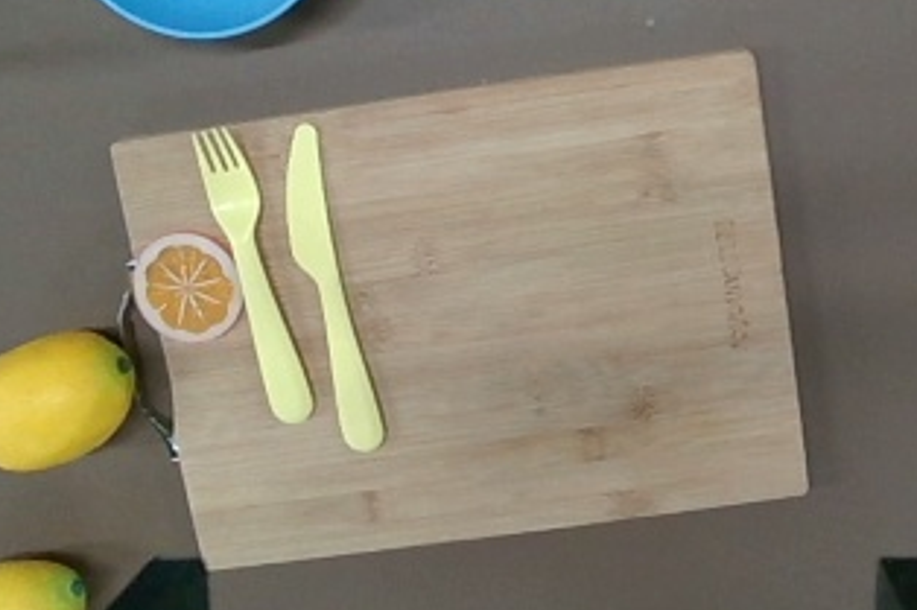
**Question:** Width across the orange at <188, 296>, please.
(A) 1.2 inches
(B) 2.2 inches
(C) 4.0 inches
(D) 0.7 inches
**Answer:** (B) 2.2 inches

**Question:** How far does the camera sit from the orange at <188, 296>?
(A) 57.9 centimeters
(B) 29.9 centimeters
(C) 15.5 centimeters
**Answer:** (A) 57.9 centimeters

